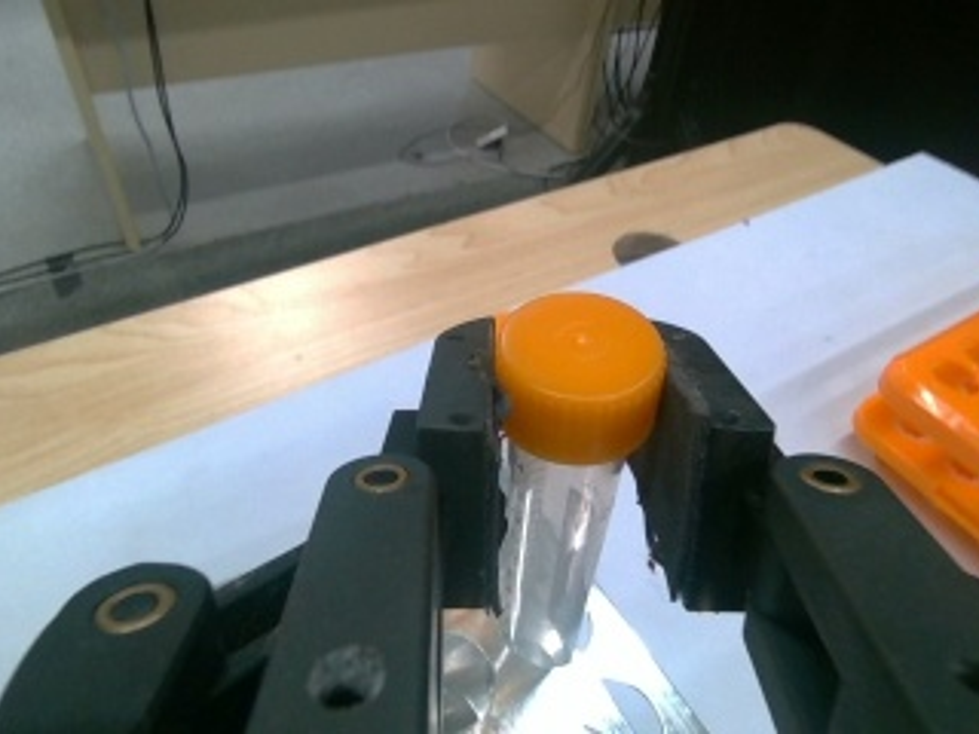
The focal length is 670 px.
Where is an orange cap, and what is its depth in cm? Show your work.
Location: (576, 374)
Edge pixels: (497, 377), (665, 377)
Size in the image = 665 - 497 = 168 px
Actual size ≈ 2.2 cm
Distance from the camera = focal length * actual size / size in the image = 670 * 2.2 / 168 = 8.8 cm
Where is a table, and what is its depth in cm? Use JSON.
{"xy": [157, 368], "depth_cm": 29.8}
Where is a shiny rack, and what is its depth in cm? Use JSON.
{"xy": [536, 704], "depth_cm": 11.1}
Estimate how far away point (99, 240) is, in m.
1.443
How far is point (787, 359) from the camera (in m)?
0.308
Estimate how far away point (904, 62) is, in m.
1.036
